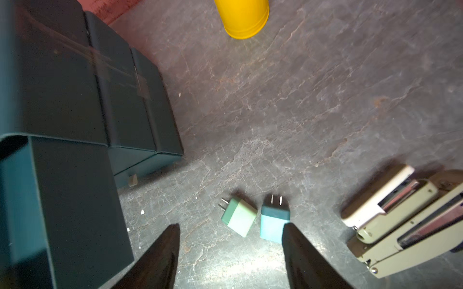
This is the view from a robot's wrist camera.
Q: What's the camera depth reading for the teal plug at <275, 214>?
A: The camera is 23.6 cm from the teal plug at <275, 214>.
Q: What's the lateral misalignment of the teal plug at <275, 214> relative to the jaws?
A: It's 6.7 cm to the right.
